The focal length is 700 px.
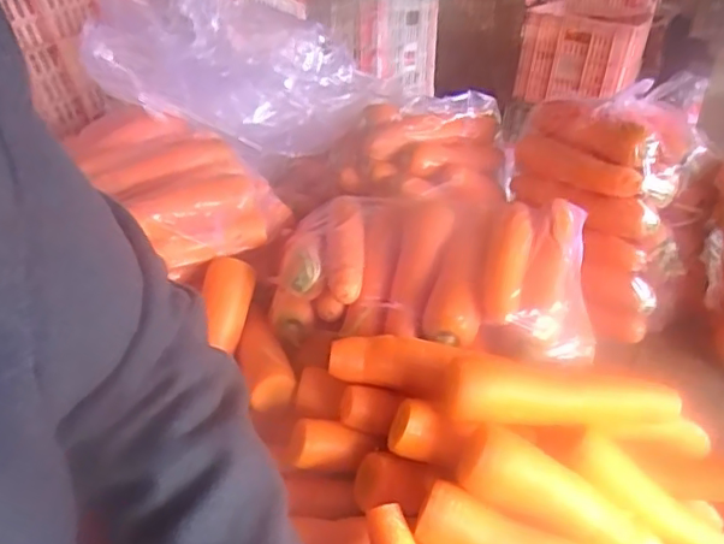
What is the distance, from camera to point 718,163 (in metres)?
0.919

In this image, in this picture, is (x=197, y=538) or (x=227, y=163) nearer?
(x=197, y=538)

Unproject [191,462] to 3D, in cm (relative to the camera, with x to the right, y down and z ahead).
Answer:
(-8.2, 9.2, 33.7)

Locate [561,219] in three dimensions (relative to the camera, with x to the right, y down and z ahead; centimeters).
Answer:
(22.8, -6.0, 80.0)

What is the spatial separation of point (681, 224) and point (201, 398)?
749 mm

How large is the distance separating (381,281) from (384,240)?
73 millimetres

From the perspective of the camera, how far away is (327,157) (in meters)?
1.006

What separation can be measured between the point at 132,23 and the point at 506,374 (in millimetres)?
720

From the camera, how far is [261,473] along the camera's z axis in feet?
1.130

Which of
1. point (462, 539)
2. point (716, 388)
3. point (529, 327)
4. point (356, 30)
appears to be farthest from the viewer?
point (356, 30)

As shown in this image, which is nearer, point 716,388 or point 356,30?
point 716,388

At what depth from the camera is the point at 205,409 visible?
0.357m

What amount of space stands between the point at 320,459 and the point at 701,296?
676 mm

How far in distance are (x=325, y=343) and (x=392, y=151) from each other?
34.1 centimetres

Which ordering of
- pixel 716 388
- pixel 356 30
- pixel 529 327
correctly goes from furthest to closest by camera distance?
pixel 356 30 → pixel 716 388 → pixel 529 327

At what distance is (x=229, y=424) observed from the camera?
14.04 inches

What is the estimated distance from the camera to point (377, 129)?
0.971 meters

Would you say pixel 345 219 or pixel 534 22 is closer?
pixel 345 219

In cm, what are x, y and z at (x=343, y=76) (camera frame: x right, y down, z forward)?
(-2.8, -28.7, 102.0)

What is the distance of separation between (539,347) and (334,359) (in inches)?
7.87

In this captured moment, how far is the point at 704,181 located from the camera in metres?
0.911

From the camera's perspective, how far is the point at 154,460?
0.335 metres

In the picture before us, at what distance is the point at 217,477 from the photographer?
33.5cm
